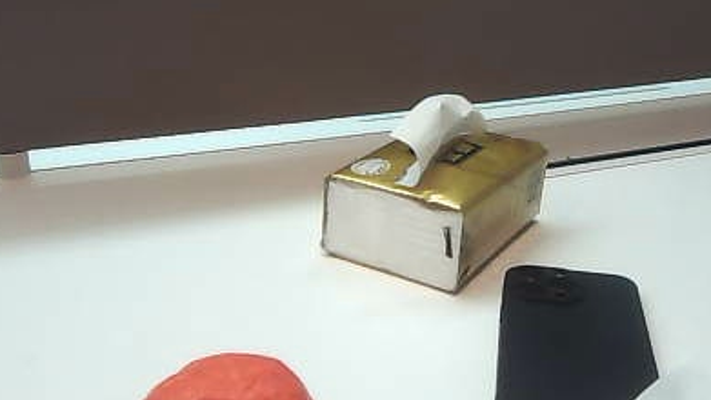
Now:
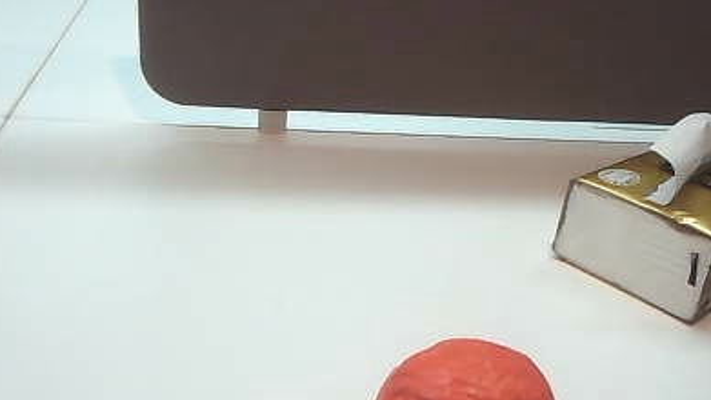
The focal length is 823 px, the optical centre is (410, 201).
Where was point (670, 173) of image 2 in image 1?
[414, 156]
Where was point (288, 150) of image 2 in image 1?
[33, 192]
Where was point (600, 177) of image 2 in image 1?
[353, 170]
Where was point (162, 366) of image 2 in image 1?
out of view
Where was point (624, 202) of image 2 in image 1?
[377, 190]
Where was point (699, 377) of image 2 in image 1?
[464, 342]
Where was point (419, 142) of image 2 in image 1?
[180, 163]
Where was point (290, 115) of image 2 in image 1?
[31, 155]
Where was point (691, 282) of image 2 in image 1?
[449, 255]
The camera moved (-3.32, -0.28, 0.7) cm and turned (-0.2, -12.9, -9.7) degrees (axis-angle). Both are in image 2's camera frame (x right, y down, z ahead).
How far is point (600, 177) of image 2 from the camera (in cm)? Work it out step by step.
Same point in image 1: (353, 170)
Lens distortion: small
Without the rotation = (353, 170) rotated by (0.2, 12.9, 9.7) degrees = (545, 173)
Parallax in x = 545 - 600 = -55 px
Pixels from centre = 545 - 410 = 135 px
Depth = (focal length * move right - pixels from centre * move ahead) / parallax = (823 * (-3.32) - 135 * 0.7) / (-55) = (-2732.36 - 94.5) / (-55) = -2826.86 / (-55) = 51.4 cm
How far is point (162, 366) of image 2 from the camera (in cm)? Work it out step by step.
Same point in image 1: out of view, so can't triangulate
Depth: about 38.9 cm
